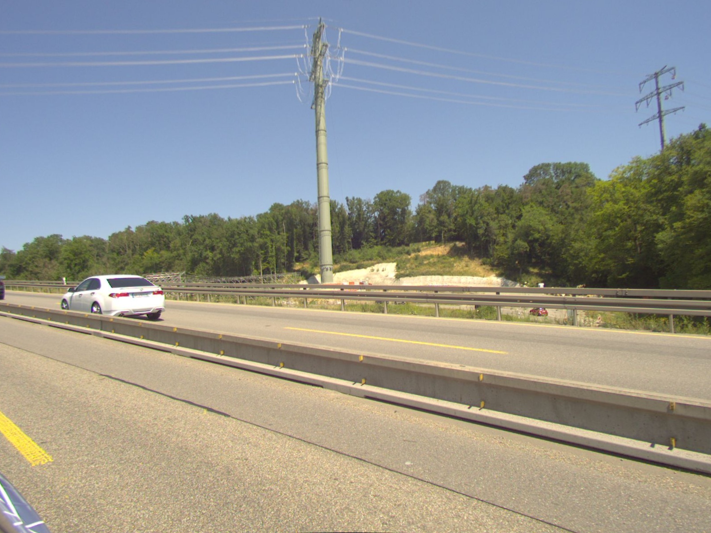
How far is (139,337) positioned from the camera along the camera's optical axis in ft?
29.4

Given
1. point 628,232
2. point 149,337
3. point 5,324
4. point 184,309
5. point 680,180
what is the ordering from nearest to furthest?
point 149,337 < point 184,309 < point 5,324 < point 680,180 < point 628,232

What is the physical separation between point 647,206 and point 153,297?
75.5 meters

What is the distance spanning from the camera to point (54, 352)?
8.59 meters

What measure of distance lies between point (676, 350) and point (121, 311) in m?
12.4

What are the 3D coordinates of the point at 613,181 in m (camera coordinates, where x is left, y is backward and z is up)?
(-45.52, -78.76, 14.63)

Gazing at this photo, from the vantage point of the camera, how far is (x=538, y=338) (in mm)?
9063

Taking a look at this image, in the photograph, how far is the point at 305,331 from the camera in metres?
10.6

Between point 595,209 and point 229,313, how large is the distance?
79533 mm

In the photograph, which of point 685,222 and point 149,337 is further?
point 685,222

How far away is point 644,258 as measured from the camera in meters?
73.0

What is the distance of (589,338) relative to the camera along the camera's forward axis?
901 cm

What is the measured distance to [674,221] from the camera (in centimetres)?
5757

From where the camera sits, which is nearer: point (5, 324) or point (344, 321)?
point (344, 321)

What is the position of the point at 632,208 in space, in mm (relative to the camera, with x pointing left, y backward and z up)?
(-46222, -74544, 9311)

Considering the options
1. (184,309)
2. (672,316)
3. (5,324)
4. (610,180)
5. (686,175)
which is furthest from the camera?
(610,180)

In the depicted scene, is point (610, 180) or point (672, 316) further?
point (610, 180)

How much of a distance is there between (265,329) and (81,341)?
4.07 meters

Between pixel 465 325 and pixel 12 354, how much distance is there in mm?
9790

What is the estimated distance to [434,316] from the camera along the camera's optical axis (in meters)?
13.8

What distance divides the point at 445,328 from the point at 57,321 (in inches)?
424

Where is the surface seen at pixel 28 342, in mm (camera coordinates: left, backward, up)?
(7332, -9856, -1659)

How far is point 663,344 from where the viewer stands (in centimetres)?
802
